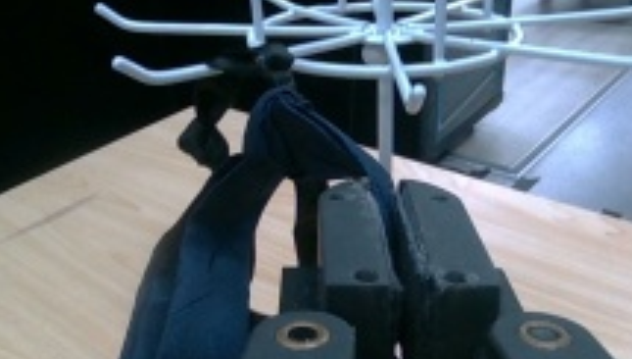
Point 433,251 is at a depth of 84 mm.
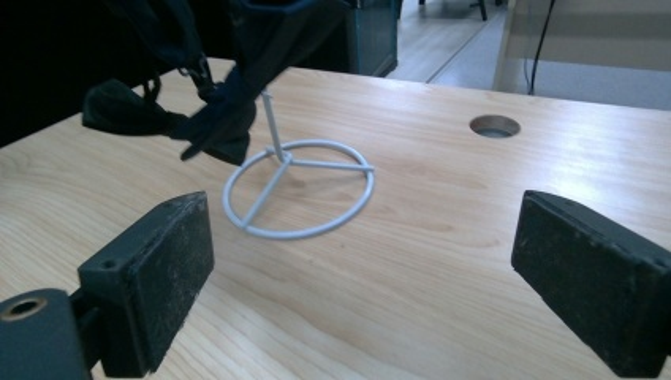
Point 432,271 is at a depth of 229 mm.
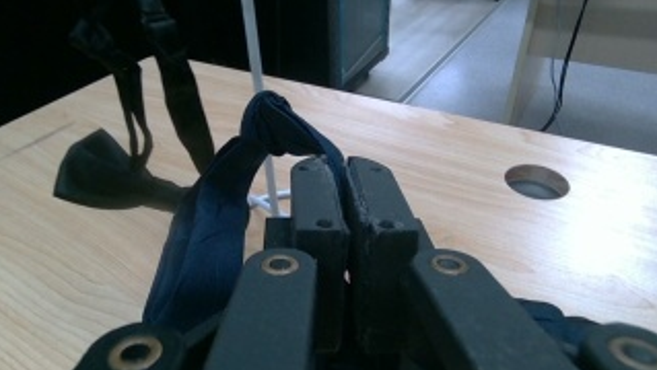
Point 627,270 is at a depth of 308 mm.
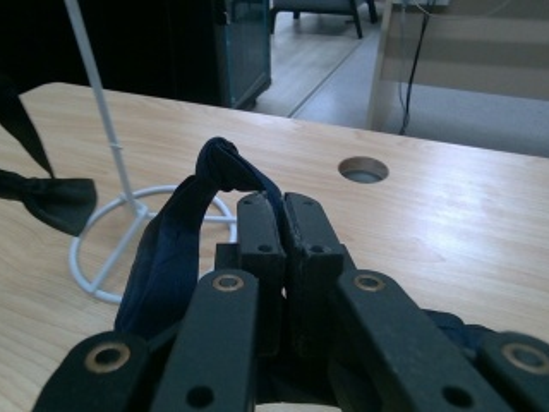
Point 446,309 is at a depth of 254 mm.
